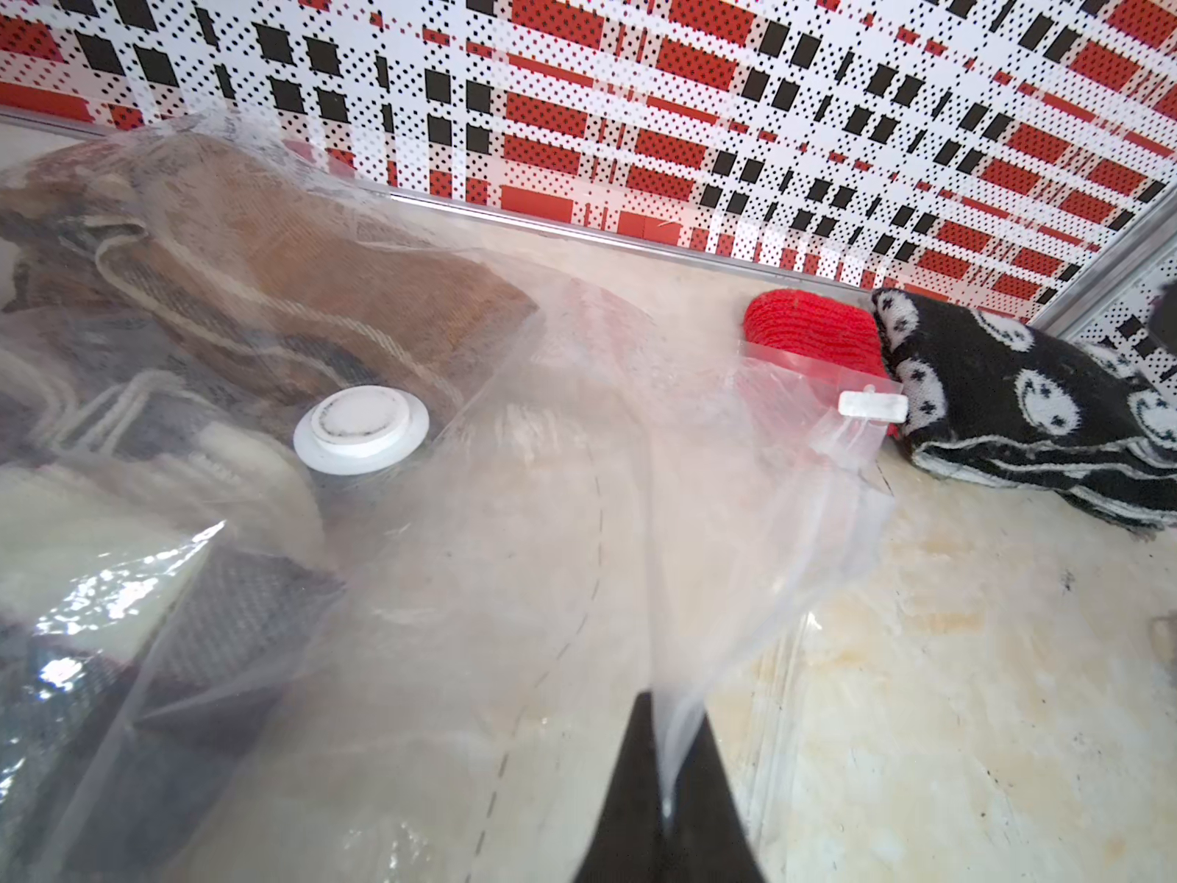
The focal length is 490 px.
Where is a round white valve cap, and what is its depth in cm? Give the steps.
Pixel: (369, 424)
Opposite edges: (351, 387), (370, 471)
Size in pixels = √((370 − 351)² + (471 − 387)²) = 86 px
Actual size ≈ 3.8 cm
Depth = focal length × actual size ÷ size in pixels = 490 × 3.8 ÷ 86 = 21.7 cm
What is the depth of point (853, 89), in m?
0.451
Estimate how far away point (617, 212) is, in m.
0.511
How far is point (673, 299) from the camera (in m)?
0.449
